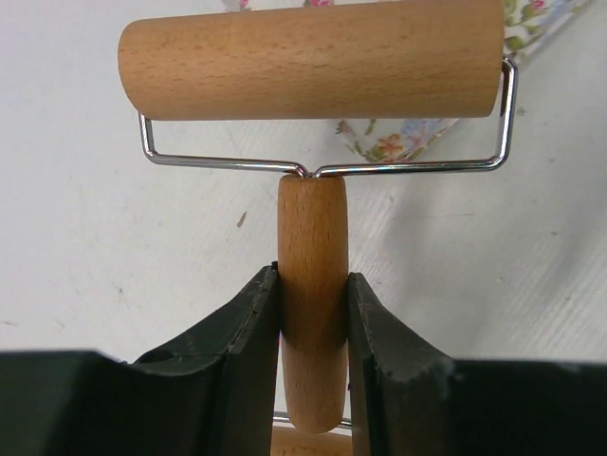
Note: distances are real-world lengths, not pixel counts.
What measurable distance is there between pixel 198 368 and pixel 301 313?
0.068 meters

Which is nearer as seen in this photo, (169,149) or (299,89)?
(299,89)

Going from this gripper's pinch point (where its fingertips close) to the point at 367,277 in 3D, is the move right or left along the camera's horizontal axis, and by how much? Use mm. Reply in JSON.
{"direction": "right", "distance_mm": 36}

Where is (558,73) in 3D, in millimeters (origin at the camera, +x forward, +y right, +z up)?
(211, 137, 83)

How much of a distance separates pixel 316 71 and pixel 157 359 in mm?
77

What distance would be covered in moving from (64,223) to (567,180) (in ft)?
1.209

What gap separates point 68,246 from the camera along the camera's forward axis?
35.1 cm

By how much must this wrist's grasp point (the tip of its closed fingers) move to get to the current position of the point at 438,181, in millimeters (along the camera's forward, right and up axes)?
(88, 75, 46)

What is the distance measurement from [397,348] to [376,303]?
3.0 cm

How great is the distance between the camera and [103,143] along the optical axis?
332mm

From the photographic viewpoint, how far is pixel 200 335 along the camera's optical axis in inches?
3.43

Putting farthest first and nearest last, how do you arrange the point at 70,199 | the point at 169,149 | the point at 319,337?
the point at 70,199
the point at 169,149
the point at 319,337

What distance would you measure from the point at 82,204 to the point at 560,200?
0.344 metres

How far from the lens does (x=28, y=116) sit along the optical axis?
0.361 meters

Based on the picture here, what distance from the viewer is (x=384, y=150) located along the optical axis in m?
0.248

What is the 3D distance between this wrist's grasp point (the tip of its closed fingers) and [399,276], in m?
0.114

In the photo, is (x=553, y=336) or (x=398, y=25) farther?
(x=553, y=336)

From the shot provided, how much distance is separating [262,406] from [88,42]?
33.8 cm

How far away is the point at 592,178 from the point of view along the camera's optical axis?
0.207 m

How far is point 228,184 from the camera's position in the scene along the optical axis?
0.291 meters

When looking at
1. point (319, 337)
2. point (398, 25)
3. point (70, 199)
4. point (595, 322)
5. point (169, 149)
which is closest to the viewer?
point (398, 25)

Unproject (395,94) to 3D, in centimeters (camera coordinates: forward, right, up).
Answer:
(10.5, 2.4, 3.4)

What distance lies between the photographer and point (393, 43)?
0.324 ft

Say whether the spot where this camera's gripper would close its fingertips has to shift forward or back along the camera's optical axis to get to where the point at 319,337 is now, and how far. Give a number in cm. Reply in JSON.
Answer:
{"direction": "back", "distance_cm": 1.8}

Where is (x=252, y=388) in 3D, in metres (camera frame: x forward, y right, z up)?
(0.088, -0.011, -0.034)

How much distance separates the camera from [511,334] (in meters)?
0.225
